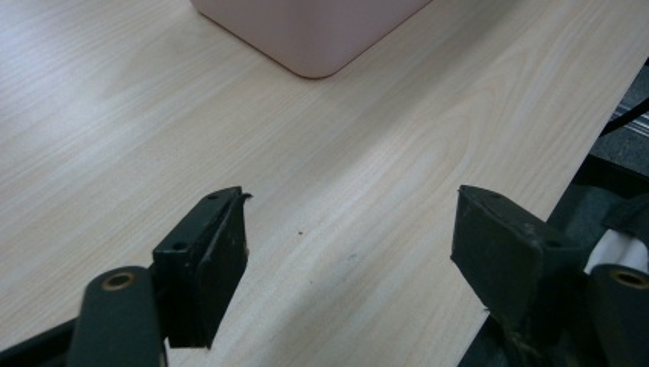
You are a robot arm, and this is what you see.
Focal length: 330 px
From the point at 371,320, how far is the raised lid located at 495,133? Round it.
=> This photo doesn't show any raised lid.
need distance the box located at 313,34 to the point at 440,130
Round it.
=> 9 cm
